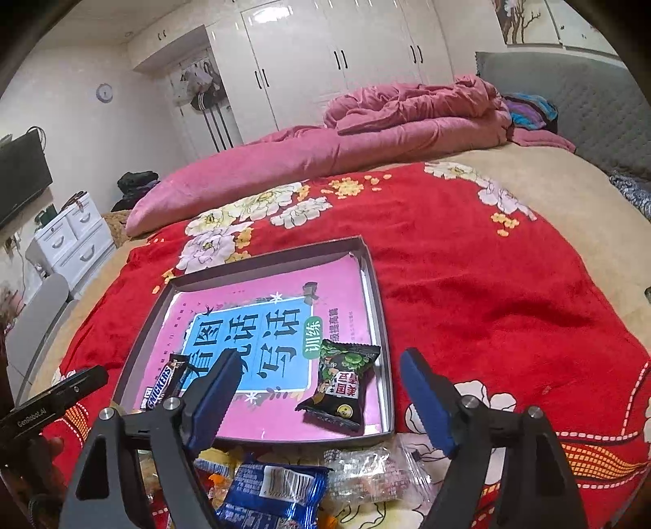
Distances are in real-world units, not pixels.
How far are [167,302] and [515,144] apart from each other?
132.1cm

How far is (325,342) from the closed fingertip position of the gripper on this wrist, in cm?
8.5

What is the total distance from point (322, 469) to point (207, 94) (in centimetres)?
357.5

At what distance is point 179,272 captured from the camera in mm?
407

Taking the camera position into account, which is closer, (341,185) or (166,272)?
(166,272)

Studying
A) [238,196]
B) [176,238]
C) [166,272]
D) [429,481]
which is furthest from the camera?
[238,196]

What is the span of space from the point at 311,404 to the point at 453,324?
0.484 ft

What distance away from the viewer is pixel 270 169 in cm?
59.7

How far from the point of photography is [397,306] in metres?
0.242

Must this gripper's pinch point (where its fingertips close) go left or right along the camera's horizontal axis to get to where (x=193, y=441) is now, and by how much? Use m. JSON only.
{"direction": "left", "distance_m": 0.041}

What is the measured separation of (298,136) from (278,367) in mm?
752

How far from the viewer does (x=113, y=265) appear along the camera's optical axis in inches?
23.72

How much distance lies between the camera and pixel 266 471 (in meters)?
0.117

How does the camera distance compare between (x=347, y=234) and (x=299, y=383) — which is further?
(x=347, y=234)

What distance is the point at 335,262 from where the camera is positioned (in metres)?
0.308

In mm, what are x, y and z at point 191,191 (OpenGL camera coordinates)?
(-377, 268, -611)

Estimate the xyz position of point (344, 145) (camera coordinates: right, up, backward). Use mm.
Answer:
(58, 367, -581)

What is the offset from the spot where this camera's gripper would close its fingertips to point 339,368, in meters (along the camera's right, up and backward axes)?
(0.012, -0.027, -0.054)

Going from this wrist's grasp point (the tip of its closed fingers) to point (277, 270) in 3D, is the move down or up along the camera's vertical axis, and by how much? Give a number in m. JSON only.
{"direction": "up", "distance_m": 0.055}

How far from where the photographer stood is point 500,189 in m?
0.333

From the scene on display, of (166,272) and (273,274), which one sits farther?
(166,272)

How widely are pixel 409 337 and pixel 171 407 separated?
7.73 inches

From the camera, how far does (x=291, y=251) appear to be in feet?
1.032

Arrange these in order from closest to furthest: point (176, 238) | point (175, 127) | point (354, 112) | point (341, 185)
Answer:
1. point (341, 185)
2. point (176, 238)
3. point (354, 112)
4. point (175, 127)

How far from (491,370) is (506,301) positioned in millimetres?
81

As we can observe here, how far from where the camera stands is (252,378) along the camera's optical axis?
0.728 ft

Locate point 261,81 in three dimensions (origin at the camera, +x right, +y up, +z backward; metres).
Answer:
(-0.607, 2.016, -1.810)
